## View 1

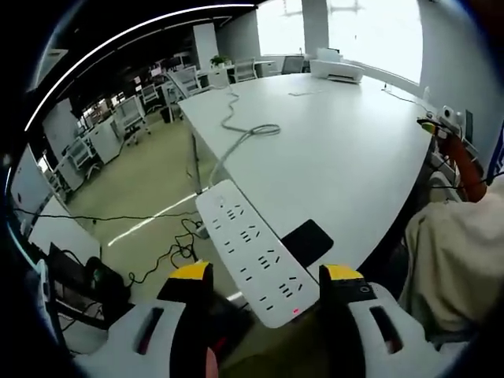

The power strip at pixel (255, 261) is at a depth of 17.8 centimeters.
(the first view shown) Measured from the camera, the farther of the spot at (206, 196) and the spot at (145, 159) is the spot at (145, 159).
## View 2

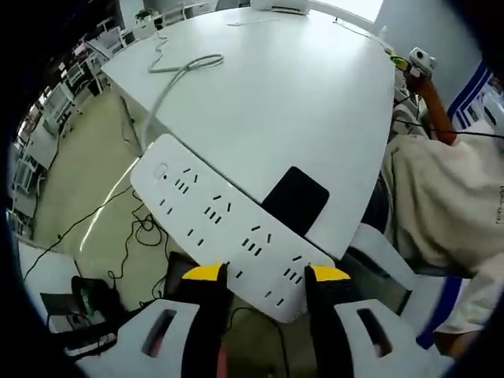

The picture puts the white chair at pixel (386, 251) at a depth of 23.0 centimeters.
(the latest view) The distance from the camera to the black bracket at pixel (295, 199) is 15.5 centimeters.
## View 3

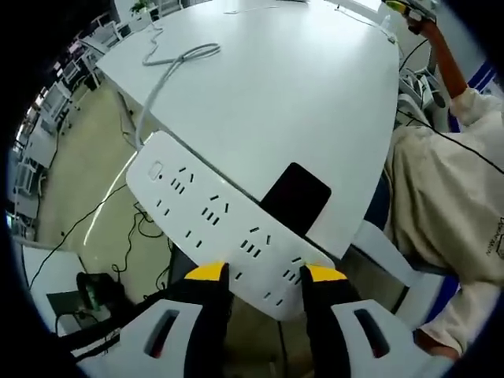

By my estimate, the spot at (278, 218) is 14.3 centimeters from the camera.
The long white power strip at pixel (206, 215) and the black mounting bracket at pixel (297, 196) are 8.1 centimeters apart.
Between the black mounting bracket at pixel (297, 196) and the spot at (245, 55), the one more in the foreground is the black mounting bracket at pixel (297, 196).
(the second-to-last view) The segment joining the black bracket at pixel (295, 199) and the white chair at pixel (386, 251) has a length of 24.0 centimeters.
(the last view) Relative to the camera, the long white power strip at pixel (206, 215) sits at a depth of 12.9 centimeters.
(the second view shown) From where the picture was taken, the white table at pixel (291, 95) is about 20.9 centimeters away.
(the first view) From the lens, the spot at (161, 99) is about 372.9 centimeters away.
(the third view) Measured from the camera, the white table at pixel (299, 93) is 18.6 centimeters away.
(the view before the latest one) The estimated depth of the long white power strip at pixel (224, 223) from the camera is 13.1 centimeters.
